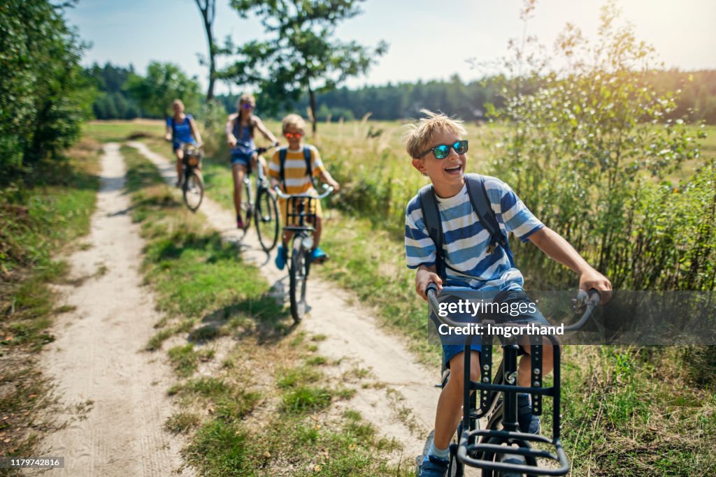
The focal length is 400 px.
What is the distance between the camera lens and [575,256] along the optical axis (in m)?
2.07

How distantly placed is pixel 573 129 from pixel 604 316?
2.33 meters

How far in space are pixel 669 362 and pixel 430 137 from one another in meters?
3.10

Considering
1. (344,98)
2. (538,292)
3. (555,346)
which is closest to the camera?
(555,346)

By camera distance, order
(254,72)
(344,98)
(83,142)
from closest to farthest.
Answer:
(254,72), (83,142), (344,98)

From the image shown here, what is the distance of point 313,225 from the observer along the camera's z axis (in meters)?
5.44

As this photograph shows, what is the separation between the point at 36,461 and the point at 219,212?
22.7 ft

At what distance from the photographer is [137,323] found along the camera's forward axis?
191 inches

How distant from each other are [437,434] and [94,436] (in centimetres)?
270

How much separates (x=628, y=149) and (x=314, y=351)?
4.23 metres

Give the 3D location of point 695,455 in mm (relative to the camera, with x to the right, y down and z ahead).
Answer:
(2243, 1441, 2652)

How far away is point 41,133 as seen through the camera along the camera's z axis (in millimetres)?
12531

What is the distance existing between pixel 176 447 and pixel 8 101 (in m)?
8.12

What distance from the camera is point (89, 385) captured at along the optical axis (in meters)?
3.72

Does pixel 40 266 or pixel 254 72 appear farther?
pixel 254 72

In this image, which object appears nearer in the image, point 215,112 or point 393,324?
point 393,324

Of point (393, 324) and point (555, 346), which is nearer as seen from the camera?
point (555, 346)

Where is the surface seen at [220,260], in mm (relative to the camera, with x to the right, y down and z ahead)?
(-2230, 363, 6477)

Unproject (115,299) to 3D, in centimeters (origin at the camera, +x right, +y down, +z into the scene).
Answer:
(-329, 83, 541)

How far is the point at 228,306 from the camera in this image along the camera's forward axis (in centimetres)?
511

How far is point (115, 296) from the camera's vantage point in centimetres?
551

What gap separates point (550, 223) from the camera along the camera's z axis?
5.03 meters

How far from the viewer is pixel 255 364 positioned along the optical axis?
4004 millimetres
